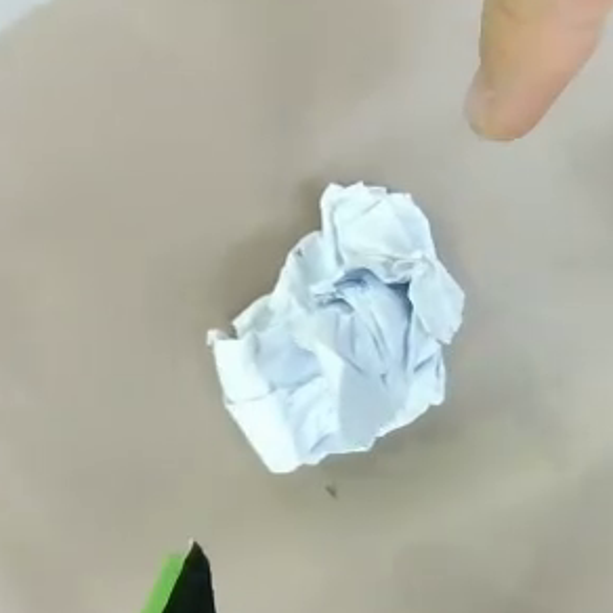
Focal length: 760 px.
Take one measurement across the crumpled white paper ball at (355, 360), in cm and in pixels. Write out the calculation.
Actual size ≈ 4.7 cm
Edges: (288, 252), (398, 429)
Size in pixels = √((398 - 288)² + (429 - 252)²) = 208 px
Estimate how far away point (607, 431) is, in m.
0.205
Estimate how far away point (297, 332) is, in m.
0.145
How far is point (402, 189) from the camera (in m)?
0.175
